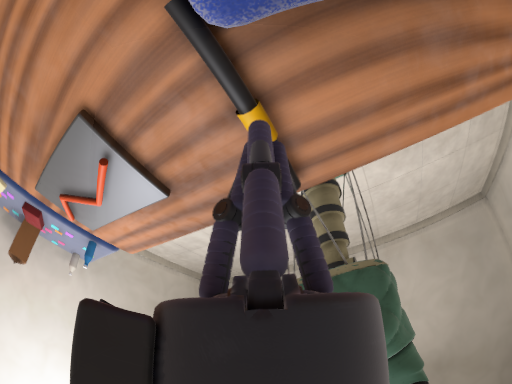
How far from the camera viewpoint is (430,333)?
51.43 inches

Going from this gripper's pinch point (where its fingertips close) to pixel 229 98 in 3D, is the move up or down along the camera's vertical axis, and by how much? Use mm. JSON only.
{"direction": "up", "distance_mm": 60}

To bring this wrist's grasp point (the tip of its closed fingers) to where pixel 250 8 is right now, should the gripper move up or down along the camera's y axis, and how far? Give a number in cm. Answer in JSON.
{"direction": "up", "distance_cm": 7.8}

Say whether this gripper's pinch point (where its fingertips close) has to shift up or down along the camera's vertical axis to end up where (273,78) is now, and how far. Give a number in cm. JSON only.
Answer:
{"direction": "up", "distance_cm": 7.3}

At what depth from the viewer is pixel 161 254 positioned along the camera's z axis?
2.498 m

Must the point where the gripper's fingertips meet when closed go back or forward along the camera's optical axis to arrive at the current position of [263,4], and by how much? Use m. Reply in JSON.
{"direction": "back", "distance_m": 0.044}

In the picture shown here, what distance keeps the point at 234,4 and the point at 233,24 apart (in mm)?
18

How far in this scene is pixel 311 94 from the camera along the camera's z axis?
0.175 m

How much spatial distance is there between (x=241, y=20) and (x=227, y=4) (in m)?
0.015

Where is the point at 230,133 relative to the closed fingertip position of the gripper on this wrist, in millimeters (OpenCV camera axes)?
(-29, -35, 79)

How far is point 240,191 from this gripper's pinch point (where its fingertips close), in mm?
33

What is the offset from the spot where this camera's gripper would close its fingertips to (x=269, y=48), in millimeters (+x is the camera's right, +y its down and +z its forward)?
(8, -90, 12)

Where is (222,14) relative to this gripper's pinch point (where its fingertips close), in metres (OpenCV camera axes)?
(-0.022, -0.075, -0.041)

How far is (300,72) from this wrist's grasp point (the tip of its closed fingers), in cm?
8.9

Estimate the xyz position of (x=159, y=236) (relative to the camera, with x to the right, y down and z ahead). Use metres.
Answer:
(-0.191, 0.088, 0.386)

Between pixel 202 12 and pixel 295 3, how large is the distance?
0.055 m

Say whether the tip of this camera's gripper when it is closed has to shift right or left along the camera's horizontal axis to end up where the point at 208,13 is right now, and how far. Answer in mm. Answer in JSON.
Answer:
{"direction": "left", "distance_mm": 30}

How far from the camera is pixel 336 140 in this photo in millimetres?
216

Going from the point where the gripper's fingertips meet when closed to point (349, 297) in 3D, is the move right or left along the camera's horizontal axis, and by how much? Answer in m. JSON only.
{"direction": "right", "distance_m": 0.019}

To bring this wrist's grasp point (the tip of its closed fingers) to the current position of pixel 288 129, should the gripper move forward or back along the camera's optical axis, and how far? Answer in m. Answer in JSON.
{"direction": "forward", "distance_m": 0.076}
